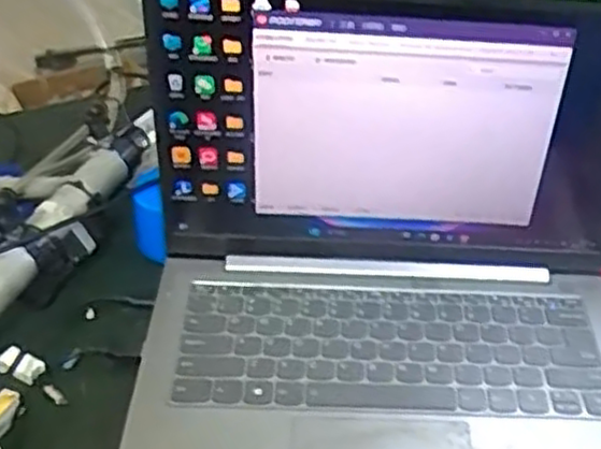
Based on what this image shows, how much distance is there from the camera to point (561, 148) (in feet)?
1.68

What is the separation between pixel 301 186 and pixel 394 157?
0.222ft

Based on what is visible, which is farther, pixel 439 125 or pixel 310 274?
pixel 310 274

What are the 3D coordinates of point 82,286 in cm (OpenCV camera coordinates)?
(-15.9, 4.5, 57.3)

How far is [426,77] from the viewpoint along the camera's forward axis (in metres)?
0.48

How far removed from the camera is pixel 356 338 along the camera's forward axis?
51.6cm

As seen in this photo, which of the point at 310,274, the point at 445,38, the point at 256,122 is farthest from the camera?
the point at 310,274

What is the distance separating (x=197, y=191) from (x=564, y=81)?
0.840 feet

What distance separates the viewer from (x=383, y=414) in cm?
46.5

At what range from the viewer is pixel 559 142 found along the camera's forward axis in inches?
20.05

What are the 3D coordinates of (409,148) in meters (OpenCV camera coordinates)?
(0.074, -0.051, 0.523)

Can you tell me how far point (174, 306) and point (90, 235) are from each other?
0.09m

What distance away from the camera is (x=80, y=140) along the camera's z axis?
614 mm

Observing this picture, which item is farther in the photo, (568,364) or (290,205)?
(290,205)

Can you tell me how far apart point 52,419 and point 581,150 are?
0.38m

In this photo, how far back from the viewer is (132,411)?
1.528ft

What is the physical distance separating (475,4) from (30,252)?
33.8 cm

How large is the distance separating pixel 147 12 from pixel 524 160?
0.860ft

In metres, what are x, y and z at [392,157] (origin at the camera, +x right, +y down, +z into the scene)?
(0.063, -0.046, 0.528)

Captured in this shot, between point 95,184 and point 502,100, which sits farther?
point 95,184

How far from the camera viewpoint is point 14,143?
2.515 ft

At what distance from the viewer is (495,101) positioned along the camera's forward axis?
492 millimetres

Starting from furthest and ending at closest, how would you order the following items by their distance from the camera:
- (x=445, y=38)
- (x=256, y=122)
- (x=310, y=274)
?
(x=310, y=274) > (x=256, y=122) > (x=445, y=38)
